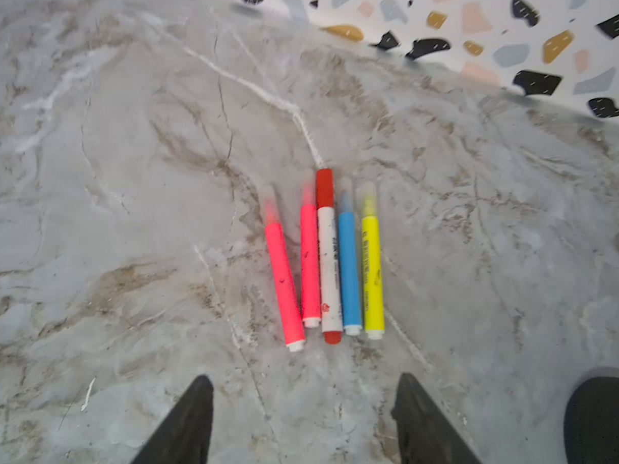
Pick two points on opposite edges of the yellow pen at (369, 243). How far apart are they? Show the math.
Real span ≈ 13.3 cm
Edges: (366, 182), (375, 339)
Span in the image = √((375 − 366)² + (339 − 182)²) = 157 px
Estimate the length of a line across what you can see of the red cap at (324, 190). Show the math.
Real span ≈ 3.4 cm
Edges: (324, 169), (324, 206)
Span in the image = 206 − 169 = 37 px
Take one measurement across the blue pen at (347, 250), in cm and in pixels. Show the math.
Real span ≈ 13.6 cm
Edges: (342, 178), (353, 335)
Span in the image = √((353 − 342)² + (335 − 178)²) = 157 px
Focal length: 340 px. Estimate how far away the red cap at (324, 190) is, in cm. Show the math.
Depth = focal length × real span ÷ span in the image = 340 × 3.4 ÷ 37 = 31.2 cm
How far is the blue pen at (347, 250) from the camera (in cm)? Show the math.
Depth = focal length × real span ÷ span in the image = 340 × 13.6 ÷ 157 = 29.5 cm
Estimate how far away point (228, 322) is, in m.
0.269
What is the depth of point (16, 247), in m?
0.268
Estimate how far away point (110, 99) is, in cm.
34.1
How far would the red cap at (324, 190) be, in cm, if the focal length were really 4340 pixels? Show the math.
Depth = focal length × real span ÷ span in the image = 4340 × 3.4 ÷ 37 = 398.8 cm
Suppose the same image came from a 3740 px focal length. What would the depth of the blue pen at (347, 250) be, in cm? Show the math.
Depth = focal length × real span ÷ span in the image = 3740 × 13.6 ÷ 157 = 324.0 cm
